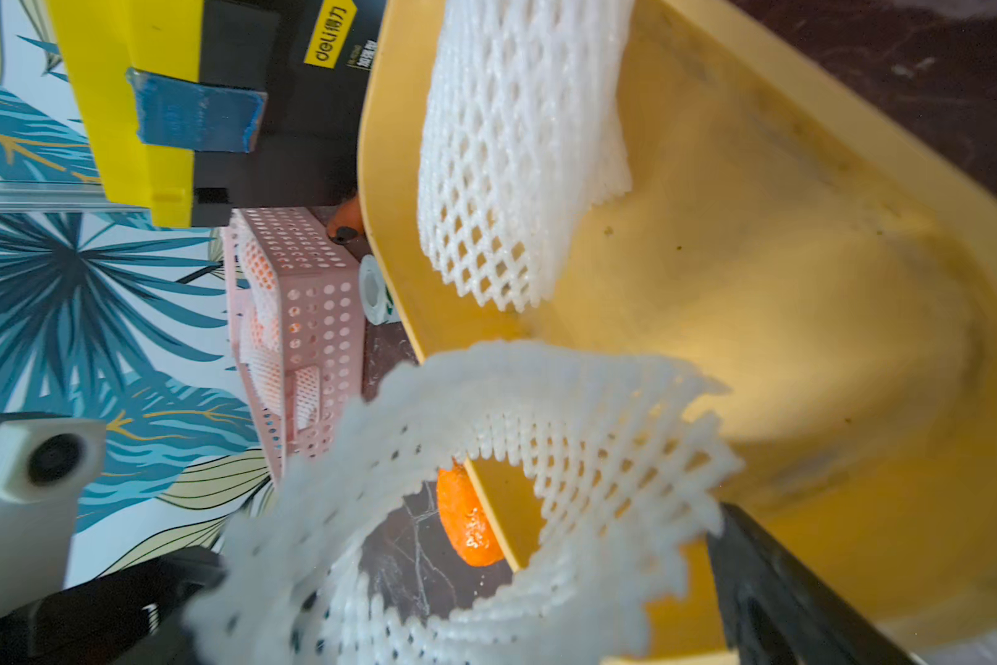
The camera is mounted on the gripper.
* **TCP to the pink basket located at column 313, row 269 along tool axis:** 276 millimeters.
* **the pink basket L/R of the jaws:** Left.
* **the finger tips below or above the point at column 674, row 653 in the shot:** Above.
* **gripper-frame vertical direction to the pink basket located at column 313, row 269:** Down.
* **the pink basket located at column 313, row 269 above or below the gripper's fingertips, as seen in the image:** Above.
